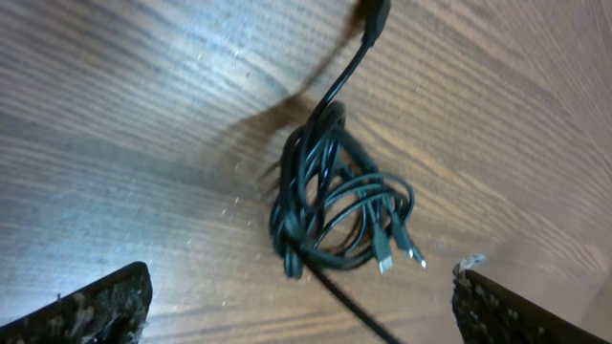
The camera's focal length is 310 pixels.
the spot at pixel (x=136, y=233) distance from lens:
7 inches
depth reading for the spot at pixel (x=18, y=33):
5 inches
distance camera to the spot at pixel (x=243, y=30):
6 inches
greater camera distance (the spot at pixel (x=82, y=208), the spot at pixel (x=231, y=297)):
the spot at pixel (x=231, y=297)
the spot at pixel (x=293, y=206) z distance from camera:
6 inches
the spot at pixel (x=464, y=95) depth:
10 inches
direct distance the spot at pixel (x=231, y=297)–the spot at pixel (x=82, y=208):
4 inches
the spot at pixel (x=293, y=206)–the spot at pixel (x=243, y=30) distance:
4 inches
